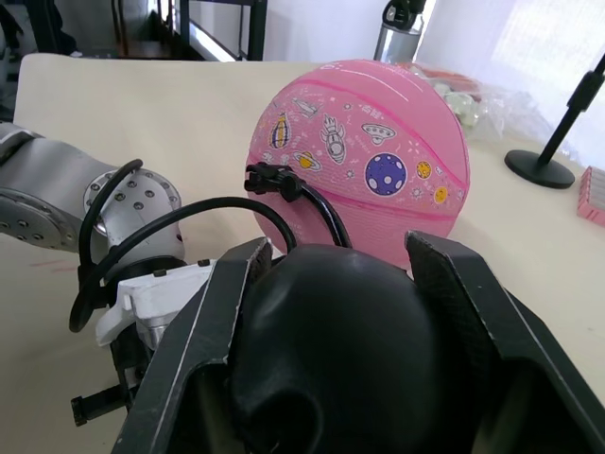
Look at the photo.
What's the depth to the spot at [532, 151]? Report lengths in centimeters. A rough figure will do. ~63cm.
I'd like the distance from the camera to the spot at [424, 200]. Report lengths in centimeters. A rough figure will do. ~23cm.
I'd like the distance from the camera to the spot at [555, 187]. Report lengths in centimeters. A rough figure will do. ~54cm.
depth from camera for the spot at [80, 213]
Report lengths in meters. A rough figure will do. ~0.21m.
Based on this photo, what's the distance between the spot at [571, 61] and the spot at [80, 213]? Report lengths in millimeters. ~822mm.
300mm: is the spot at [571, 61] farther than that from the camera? Yes.
